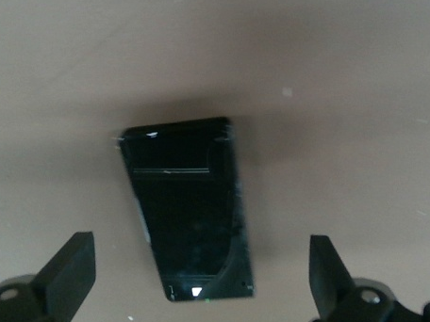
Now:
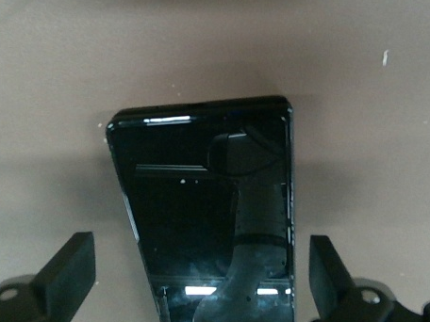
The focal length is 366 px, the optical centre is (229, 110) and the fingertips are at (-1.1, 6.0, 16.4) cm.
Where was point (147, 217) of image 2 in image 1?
[154, 212]
